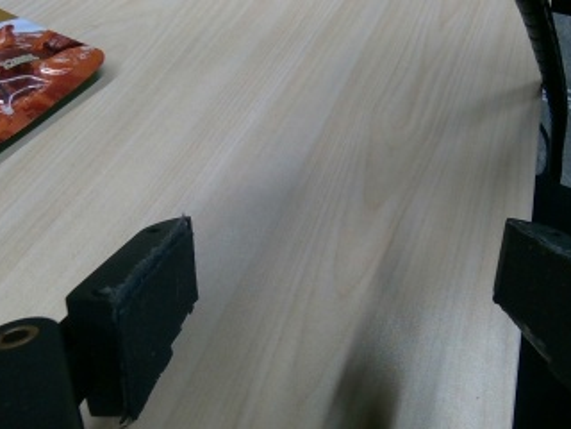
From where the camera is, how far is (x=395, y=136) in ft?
0.626

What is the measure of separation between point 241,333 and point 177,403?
0.097ft

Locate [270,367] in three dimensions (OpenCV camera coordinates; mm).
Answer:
(-5, 53, 134)

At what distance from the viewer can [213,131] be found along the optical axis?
192 mm

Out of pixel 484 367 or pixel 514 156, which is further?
pixel 514 156

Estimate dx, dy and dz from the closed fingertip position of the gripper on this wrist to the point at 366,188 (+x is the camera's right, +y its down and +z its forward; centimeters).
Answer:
(1.9, -1.9, 6.2)

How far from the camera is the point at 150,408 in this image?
12.8 centimetres

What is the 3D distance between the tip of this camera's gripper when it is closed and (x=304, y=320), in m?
0.045

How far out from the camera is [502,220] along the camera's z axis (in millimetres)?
165

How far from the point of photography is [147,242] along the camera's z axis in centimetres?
8.6

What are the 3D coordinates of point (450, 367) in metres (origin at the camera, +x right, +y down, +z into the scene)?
(0.059, 0.054, 0.133)

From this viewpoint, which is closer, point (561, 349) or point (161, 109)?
point (561, 349)

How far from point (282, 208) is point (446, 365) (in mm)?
88

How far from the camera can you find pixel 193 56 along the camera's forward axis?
22.2 centimetres

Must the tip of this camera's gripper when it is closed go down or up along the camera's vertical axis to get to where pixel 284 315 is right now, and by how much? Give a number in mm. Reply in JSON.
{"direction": "down", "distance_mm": 30}

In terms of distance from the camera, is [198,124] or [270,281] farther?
[198,124]

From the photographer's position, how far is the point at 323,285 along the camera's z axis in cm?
15.0

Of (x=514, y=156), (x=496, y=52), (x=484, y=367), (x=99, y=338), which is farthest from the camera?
(x=496, y=52)

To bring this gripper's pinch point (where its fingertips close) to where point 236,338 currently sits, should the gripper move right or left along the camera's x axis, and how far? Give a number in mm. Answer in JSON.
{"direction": "left", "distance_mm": 35}

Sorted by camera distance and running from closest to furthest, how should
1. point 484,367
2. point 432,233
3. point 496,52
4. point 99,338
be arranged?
1. point 99,338
2. point 484,367
3. point 432,233
4. point 496,52

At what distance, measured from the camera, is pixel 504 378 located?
131mm

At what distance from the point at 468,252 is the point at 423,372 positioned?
5.4 cm

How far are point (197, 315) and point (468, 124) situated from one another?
6.36 inches

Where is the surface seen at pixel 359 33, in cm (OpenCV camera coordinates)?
(4.6, -11.2, 23.6)

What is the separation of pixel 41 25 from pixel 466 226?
0.849 ft

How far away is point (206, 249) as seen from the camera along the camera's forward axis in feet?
0.518

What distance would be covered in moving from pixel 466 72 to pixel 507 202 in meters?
0.091
